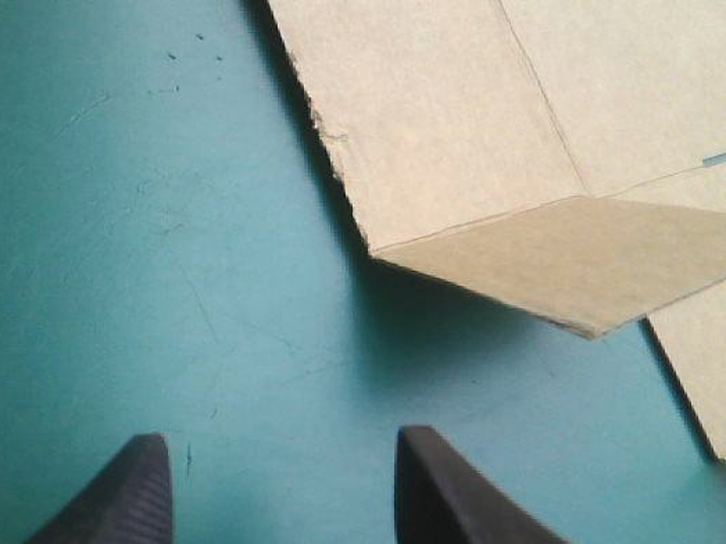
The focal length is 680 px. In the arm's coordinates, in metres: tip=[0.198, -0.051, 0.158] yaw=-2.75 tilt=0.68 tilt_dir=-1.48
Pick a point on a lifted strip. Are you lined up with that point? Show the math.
Lifted strip: pixel (560, 256)
Where the gripper would land if lowered straight down: (211, 490)
Gap right in the image ~ 0.093 m
Gap up in the image ~ 0.062 m
Image right, in the arm's axes = (cos(yaw), sin(yaw)) = (cos(-2.75), sin(-2.75)) = (-0.924, -0.382)
Image up, in the arm's axes = (-sin(yaw), cos(yaw)) = (0.382, -0.924)
Move = gap right * image right + gap up * image up = 0.093 * (-0.924, -0.382) + 0.062 * (0.382, -0.924) = (-0.062, -0.093) m
Goal = tip + move = (0.198, -0.051) + (-0.062, -0.093) = (0.136, -0.144) m
Distance to move = sqrt((-0.062)**2 + (-0.093)**2) = 0.112 m
Lined up (within 0.02 m)? 0.112 >= 0.02, so no
